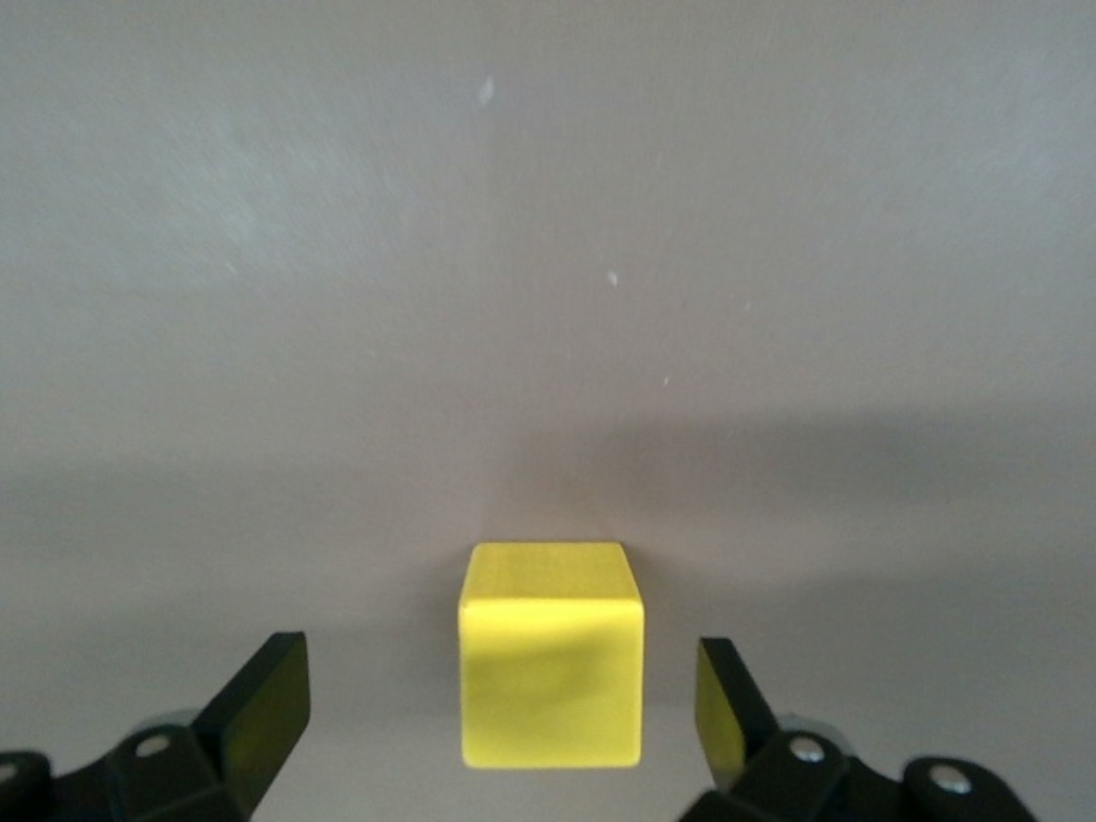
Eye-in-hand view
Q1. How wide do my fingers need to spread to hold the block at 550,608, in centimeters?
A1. About 4.8 cm.

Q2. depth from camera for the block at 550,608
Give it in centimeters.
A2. About 17.9 cm.

